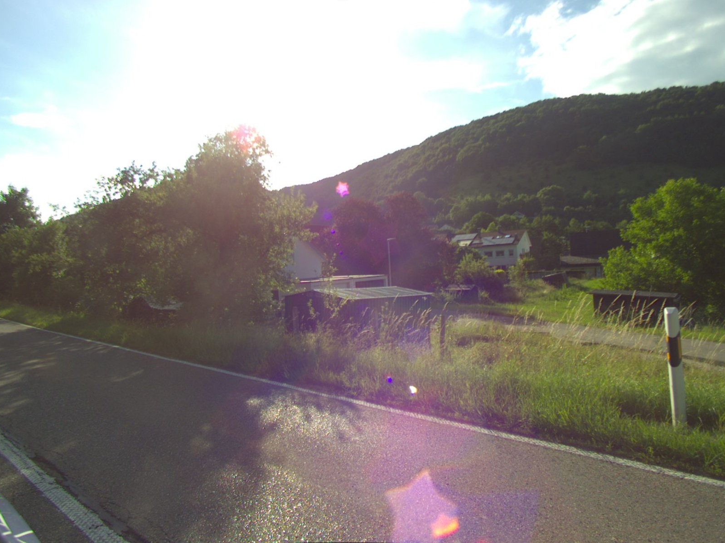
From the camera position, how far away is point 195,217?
10.9m

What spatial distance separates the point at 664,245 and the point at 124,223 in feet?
98.4

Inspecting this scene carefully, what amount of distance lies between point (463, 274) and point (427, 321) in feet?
125

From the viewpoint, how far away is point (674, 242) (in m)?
29.9

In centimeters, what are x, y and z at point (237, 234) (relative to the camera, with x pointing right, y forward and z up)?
(-309, 1102, 88)

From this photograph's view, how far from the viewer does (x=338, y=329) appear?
949 centimetres

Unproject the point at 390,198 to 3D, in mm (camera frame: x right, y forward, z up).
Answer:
(2656, 42770, 6712)

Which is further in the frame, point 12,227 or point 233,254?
point 12,227

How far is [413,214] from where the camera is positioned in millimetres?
41137

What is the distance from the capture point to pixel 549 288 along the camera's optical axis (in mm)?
52298

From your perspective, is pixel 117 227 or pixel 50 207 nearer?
pixel 117 227

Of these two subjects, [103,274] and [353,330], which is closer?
[353,330]

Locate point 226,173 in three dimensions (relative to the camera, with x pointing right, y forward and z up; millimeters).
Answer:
(-3462, 11352, 2431)

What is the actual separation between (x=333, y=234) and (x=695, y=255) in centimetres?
2776

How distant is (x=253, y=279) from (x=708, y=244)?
93.3 feet

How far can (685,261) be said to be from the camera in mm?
26855

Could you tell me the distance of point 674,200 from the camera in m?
29.0

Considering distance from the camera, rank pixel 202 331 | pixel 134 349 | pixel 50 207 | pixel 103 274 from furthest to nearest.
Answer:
pixel 50 207
pixel 103 274
pixel 202 331
pixel 134 349

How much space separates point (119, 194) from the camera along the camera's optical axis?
18.5m

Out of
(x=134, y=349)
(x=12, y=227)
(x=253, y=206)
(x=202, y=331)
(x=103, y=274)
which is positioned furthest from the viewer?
(x=12, y=227)

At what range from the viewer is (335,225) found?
141ft

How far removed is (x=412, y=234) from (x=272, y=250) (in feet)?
90.1

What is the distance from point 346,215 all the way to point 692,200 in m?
25.5
